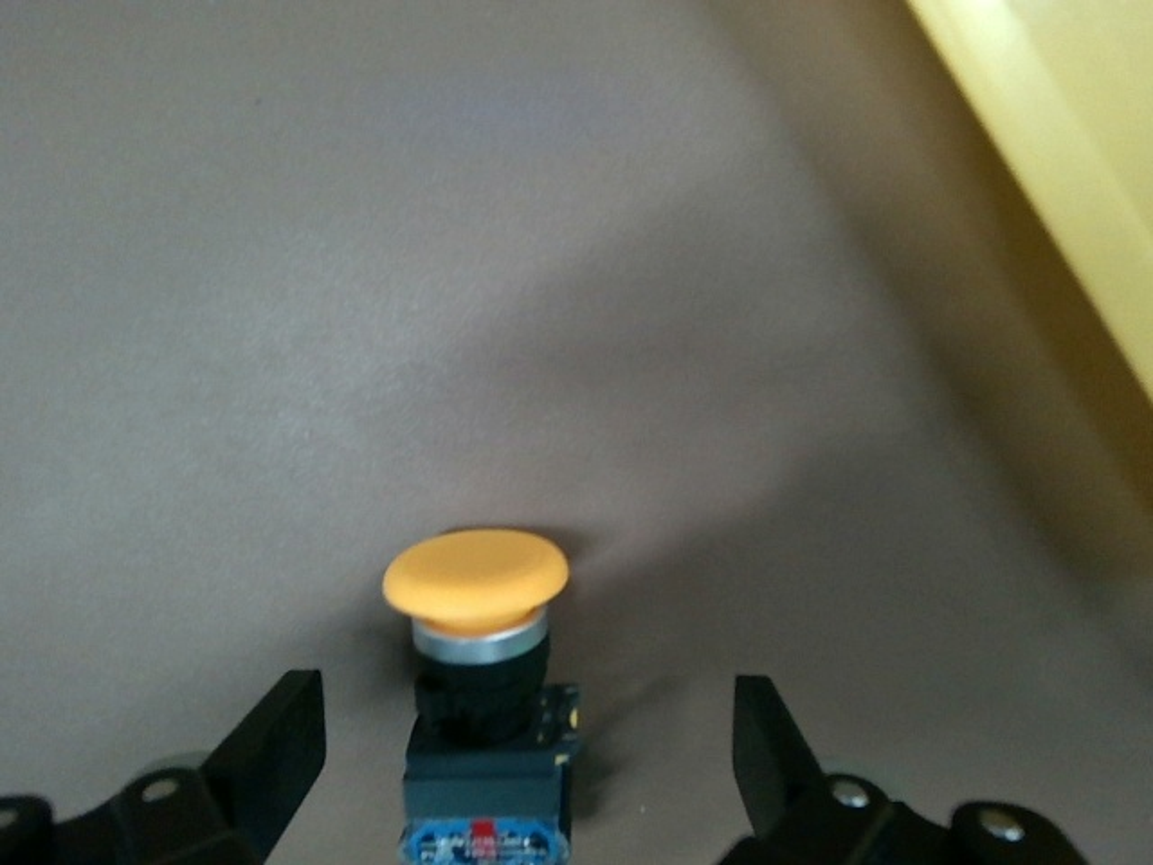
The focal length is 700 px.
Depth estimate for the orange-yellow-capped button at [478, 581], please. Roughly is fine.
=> 0.15 m
